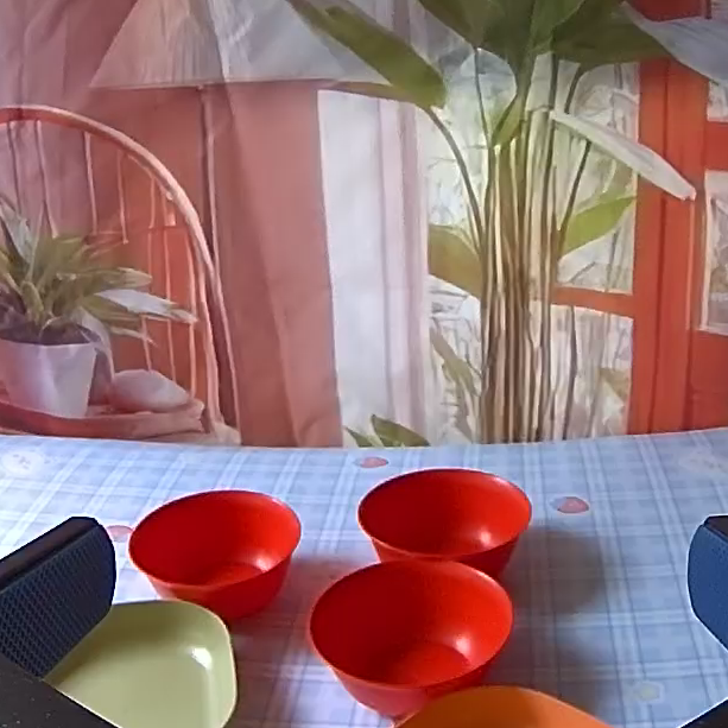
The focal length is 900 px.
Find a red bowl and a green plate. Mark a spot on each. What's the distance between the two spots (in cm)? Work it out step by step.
Red bowl: at (406, 634), depth ≈ 54.0 cm
Green plate: at (156, 666), depth ≈ 51.6 cm
Gap in the image plane ≈ 15.9 cm
Depth gap = 54.0 - 51.6 = 2.4 cm
Straight-line distance = √(gap in the image plane² + depth gap²) = √(15.9² + 2.4²) = 16.1 cm
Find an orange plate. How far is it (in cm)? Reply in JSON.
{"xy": [492, 725], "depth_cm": 45.1}
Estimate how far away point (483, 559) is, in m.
0.558
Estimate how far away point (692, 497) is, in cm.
68.4
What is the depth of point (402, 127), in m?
0.791
